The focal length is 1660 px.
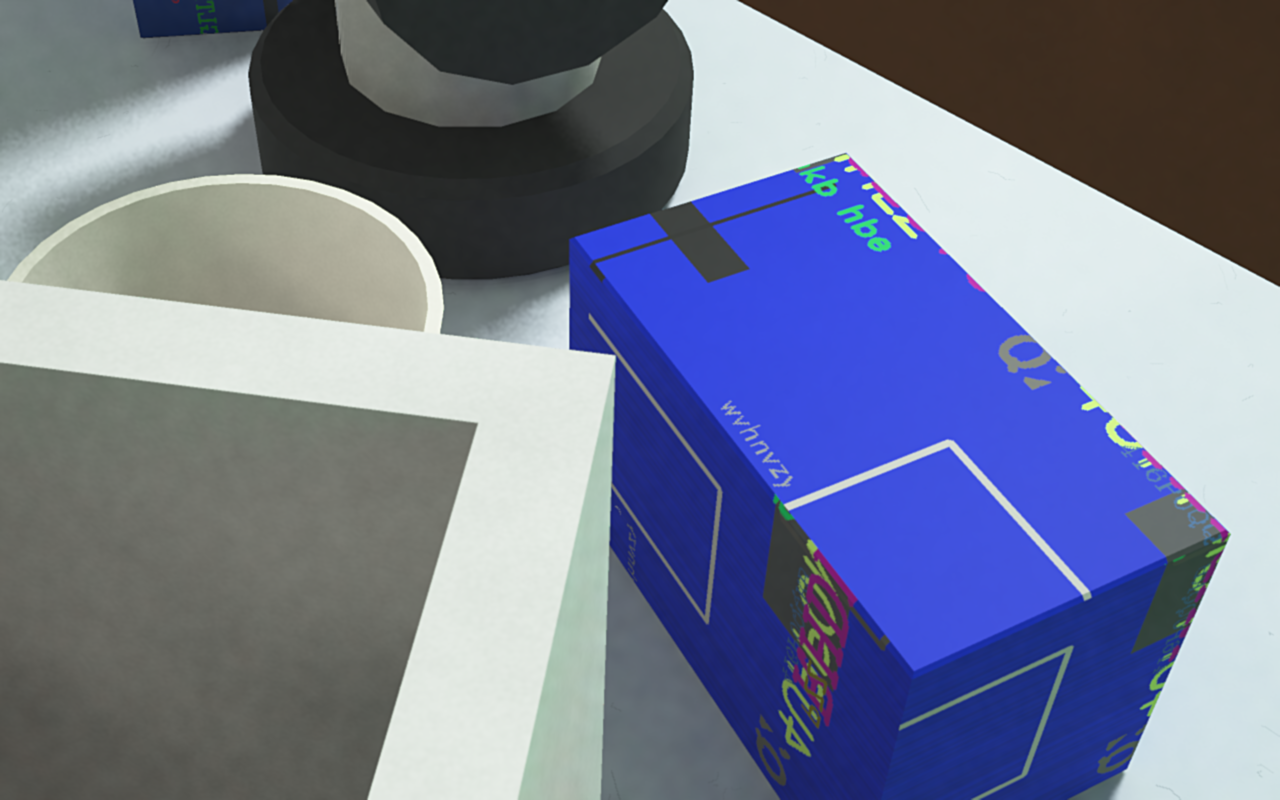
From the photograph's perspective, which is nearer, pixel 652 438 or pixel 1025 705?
pixel 1025 705

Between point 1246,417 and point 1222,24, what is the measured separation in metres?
0.33

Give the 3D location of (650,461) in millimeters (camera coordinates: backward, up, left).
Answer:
(-352, -13, -2)

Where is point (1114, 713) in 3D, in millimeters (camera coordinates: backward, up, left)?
(-331, -62, -94)

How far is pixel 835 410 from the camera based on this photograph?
0.32 meters

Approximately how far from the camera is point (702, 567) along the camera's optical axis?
0.34 metres

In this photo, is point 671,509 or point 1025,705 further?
point 671,509

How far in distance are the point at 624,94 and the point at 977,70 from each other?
38.8 cm

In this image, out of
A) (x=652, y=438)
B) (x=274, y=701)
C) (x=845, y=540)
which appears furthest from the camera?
(x=652, y=438)

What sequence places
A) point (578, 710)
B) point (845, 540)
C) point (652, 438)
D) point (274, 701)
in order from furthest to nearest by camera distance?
1. point (652, 438)
2. point (845, 540)
3. point (274, 701)
4. point (578, 710)

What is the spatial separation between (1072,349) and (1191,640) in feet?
0.32

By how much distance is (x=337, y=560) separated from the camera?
0.21 m

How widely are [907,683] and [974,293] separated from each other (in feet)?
0.33

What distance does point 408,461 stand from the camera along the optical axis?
19.3 cm

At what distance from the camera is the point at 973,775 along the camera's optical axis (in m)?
0.32

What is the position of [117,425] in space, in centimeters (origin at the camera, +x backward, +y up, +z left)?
(-19.6, -0.3, 6.2)

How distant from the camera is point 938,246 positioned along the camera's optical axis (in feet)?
1.16

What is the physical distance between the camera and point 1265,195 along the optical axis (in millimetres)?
729

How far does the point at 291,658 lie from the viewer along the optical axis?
225mm

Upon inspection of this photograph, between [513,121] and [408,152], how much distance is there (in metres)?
0.03

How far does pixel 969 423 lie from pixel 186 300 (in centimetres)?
17.2

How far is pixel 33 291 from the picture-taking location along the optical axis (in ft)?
0.66
